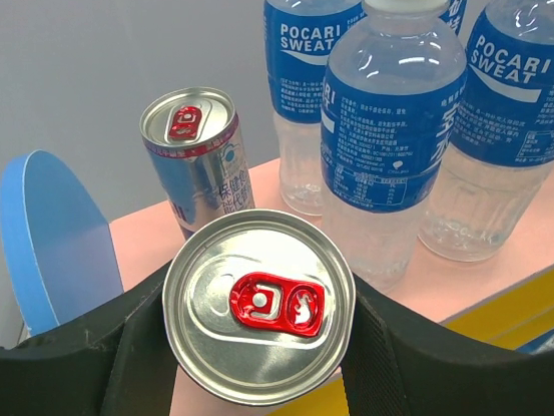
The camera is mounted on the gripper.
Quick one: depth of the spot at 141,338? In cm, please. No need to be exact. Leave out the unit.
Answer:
9
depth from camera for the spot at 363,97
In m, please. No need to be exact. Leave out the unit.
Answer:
0.16
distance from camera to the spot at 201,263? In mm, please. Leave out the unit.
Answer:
108
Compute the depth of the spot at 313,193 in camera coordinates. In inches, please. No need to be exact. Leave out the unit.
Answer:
12
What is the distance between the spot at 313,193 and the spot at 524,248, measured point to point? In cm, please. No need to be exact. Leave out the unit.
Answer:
16
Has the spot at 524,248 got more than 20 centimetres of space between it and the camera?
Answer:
Yes.
